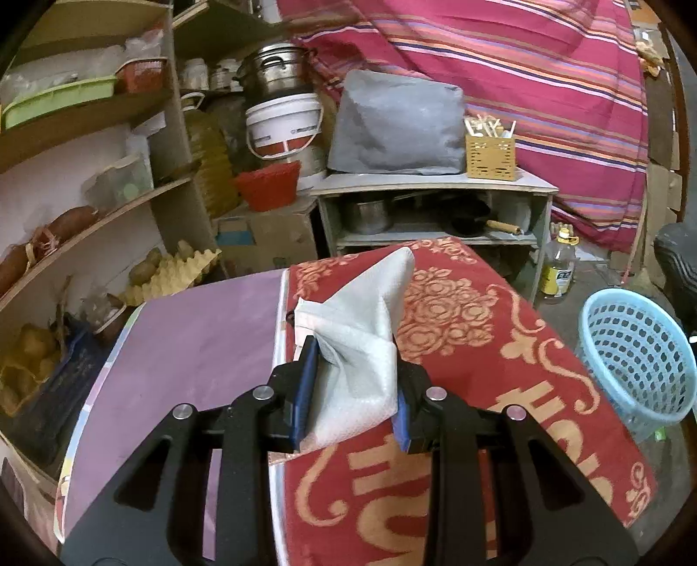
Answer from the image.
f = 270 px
[request] More than 0.14 m between the camera and the crumpled white plastic bag at pixel (x=357, y=344)?
[reply] nope
[request] what depth is the red patterned counter at pixel (x=500, y=348) at
Use m.
[reply] 0.266
[request] How much further away from here is the point at (x=455, y=112) than the point at (x=521, y=321) in m?
[reply] 0.363
